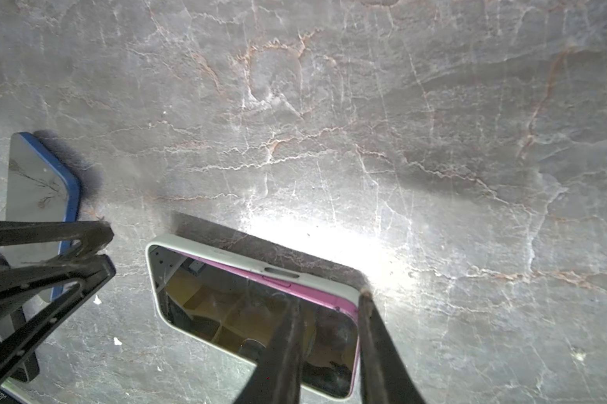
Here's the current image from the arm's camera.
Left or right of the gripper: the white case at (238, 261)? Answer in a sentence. With the gripper as reference, the white case at (238, 261) sits to the left.
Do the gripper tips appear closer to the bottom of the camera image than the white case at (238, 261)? Yes.
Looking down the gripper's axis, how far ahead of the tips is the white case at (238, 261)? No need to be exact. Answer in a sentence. The along-axis distance from the fingertips to the white case at (238, 261) works out to 56 mm.
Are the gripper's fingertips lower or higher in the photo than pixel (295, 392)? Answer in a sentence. In the photo, the gripper's fingertips appear higher than pixel (295, 392).
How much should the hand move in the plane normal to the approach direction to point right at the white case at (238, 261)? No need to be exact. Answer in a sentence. The sideways and vertical offset from the gripper's axis to the white case at (238, 261) is 53 mm to the left and 32 mm down.
